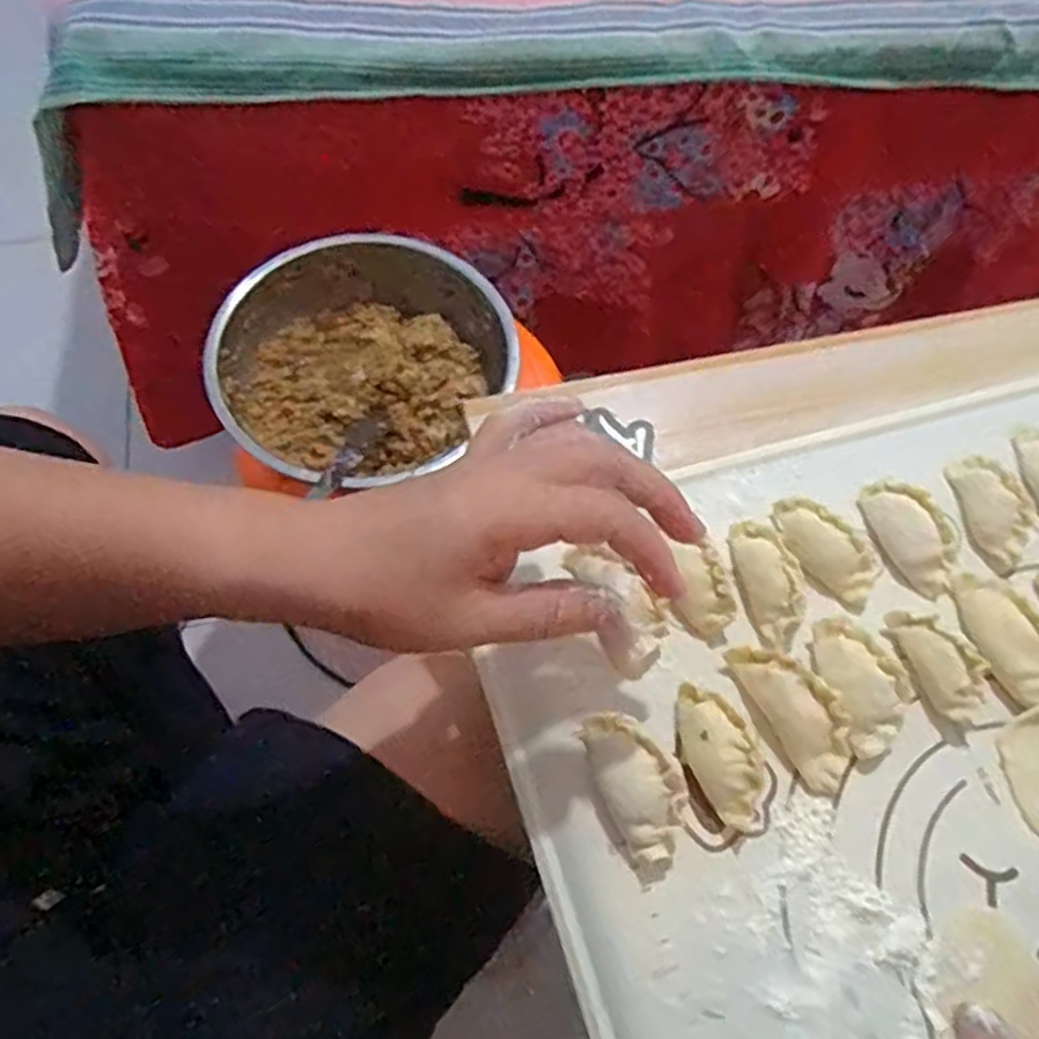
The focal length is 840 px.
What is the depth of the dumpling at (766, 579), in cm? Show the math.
Endpoints: (740, 522), (786, 651)
Physical span ≈ 6.3 cm
Span in pixels = √((786 − 740)² + (651 − 522)²) = 137 px
Distance from the camera = focal length × physical span / span in pixels = 840 × 6.3 / 137 = 38.6 cm
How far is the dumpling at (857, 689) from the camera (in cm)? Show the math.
Endpoints: (823, 619), (887, 750)
Physical span ≈ 6.4 cm
Span in pixels = √((887 − 823)² + (750 − 619)²) = 146 px
Distance from the camera = focal length × physical span / span in pixels = 840 × 6.4 / 146 = 36.8 cm
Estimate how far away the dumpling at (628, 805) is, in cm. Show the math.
Endpoints: (590, 715), (667, 869)
Physical span ≈ 7.0 cm
Span in pixels = √((667 − 590)² + (869 − 715)²) = 172 px
Distance from the camera = focal length × physical span / span in pixels = 840 × 7.0 / 172 = 34.2 cm
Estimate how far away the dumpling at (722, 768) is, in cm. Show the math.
Endpoints: (679, 691), (763, 824)
Physical span ≈ 6.6 cm
Span in pixels = √((763 − 679)² + (824 − 691)²) = 157 px
Distance from the camera = focal length × physical span / span in pixels = 840 × 6.6 / 157 = 35.3 cm
